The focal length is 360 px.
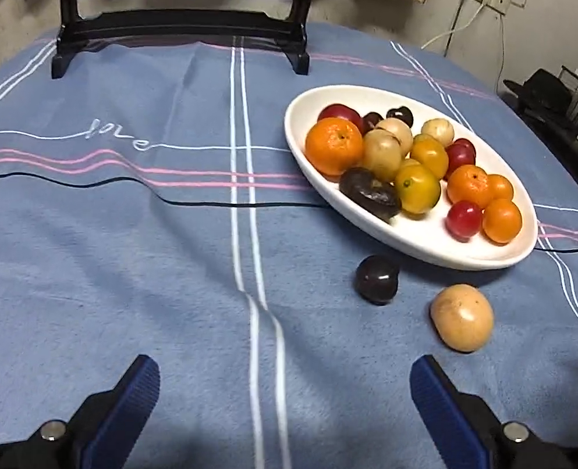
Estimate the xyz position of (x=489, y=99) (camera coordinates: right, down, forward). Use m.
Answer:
(0.370, -0.257, 0.555)

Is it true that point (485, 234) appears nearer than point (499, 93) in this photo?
Yes

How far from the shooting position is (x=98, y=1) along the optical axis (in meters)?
0.863

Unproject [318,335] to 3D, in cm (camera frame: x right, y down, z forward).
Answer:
(1.7, 5.8, 20.3)

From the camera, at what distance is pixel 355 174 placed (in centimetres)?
25.9

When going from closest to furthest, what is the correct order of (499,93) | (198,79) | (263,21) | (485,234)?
(485,234)
(198,79)
(263,21)
(499,93)

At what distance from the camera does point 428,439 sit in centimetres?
16.5

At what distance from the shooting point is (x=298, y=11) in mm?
457

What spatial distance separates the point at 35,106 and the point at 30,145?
9.2 centimetres

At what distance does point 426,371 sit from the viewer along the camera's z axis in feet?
0.329

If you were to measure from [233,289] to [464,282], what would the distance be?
176 mm

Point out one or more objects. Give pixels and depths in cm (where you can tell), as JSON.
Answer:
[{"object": "white oval plate", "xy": [429, 235]}, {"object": "blue striped cloth", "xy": [80, 270], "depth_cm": 19.0}, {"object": "dark plum", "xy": [376, 279], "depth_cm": 21.8}, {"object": "tan round fruit", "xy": [461, 317], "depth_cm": 20.0}]

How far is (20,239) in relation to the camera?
0.193 metres

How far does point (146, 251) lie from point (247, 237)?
71 mm

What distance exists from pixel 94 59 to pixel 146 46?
8.2 cm

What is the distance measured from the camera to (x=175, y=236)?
217 millimetres

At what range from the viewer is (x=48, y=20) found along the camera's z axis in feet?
2.773

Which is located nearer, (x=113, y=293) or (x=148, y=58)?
(x=113, y=293)
